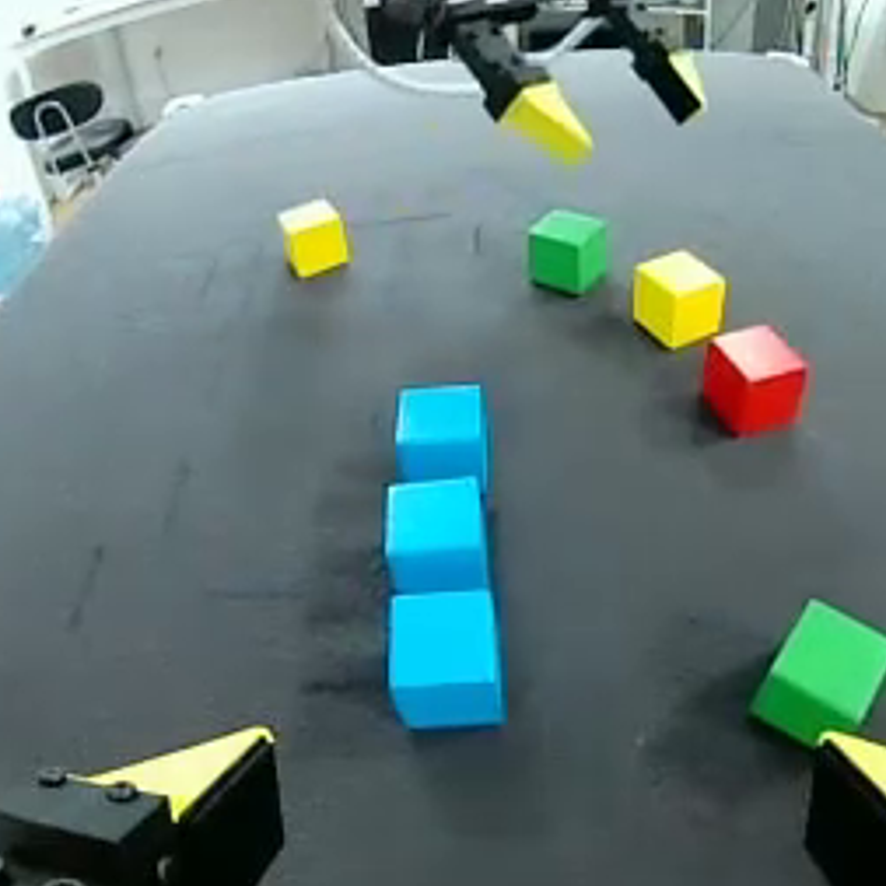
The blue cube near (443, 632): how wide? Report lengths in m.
About 0.032 meters, judging by the image.
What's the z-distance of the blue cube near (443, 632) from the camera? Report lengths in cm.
Maybe 20.8 centimeters.
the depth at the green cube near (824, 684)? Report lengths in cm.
It's about 19.2 centimeters away.
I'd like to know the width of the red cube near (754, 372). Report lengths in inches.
1.6 inches, roughly.
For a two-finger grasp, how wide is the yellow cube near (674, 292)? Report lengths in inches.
My estimate is 1.6 inches.
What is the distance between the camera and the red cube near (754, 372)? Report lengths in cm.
Depth: 27.9 centimeters.
